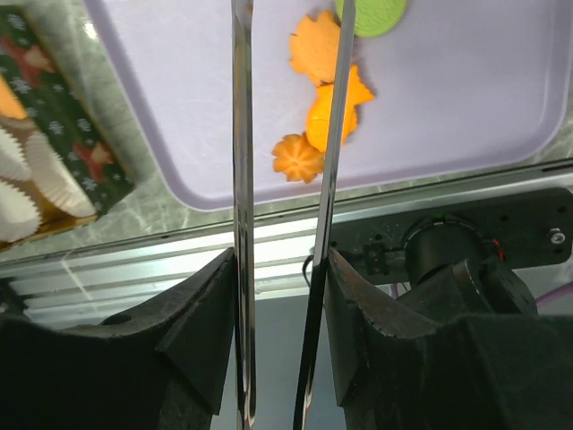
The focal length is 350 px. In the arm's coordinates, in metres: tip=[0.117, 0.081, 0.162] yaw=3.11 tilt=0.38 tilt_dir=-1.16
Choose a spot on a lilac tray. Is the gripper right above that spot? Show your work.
Lilac tray: at (466, 107)
Spot straight below the gripper: (319, 146)
Gap right in the image ~ 0.103 m
Gap up in the image ~ 0.029 m
Image right, in the arm's axes = (cos(yaw), sin(yaw)) = (cos(3.11), sin(3.11)) = (-1.000, 0.032)
Image up, in the arm's axes = (-sin(yaw), cos(yaw)) = (-0.032, -1.000)
Move = gap right * image right + gap up * image up = 0.103 * (-1.000, 0.032) + 0.029 * (-0.032, -1.000) = (-0.104, -0.026) m
Target = tip + move = (0.117, 0.081) + (-0.104, -0.026) = (0.013, 0.055) m
Length of the move = sqrt((-0.104)**2 + (-0.026)**2) = 0.107 m
Lined up (within 0.02 m)? 0.107 >= 0.02, so no
